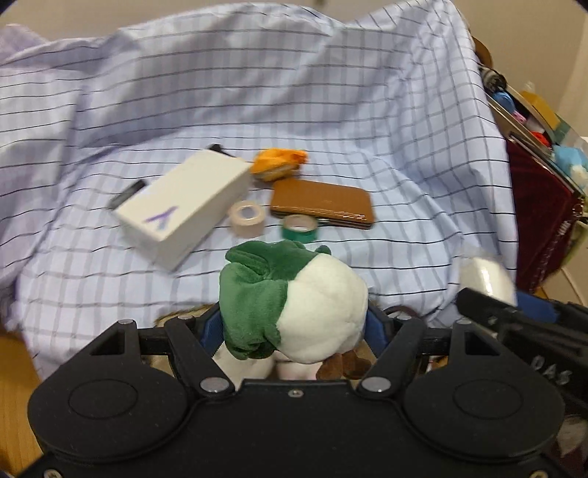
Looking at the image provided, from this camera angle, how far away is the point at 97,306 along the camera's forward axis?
0.815ft

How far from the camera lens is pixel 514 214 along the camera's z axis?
11.85 inches

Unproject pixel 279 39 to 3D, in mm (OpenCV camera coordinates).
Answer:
(-33, -381, 421)

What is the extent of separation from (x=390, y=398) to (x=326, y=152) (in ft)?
1.672

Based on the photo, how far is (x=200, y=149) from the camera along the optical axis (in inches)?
18.42

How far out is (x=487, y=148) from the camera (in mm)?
323

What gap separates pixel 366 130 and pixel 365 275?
33.5cm

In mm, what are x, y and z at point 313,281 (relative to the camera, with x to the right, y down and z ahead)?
(7, 18, 114)

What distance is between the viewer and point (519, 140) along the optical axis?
311mm

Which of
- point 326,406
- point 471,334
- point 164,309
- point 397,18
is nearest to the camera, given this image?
point 326,406

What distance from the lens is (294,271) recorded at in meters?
0.120

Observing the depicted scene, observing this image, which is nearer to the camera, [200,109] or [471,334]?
[471,334]

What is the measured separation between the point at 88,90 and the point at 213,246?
1.476ft

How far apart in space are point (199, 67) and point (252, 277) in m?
0.482

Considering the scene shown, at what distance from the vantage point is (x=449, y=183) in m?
0.399

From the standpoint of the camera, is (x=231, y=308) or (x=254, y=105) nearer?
(x=231, y=308)

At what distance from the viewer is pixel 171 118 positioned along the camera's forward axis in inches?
18.35

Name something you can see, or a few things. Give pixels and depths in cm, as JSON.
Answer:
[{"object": "checked cloth", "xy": [331, 110], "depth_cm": 50.6}, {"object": "green tape roll", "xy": [300, 228], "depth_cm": 34.0}, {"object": "white box", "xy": [184, 210], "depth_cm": 29.1}, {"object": "orange pouch", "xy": [279, 162], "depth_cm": 38.8}, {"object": "beige tape roll", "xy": [247, 218], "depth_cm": 34.0}, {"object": "brown case", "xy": [322, 204], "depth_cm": 38.4}]
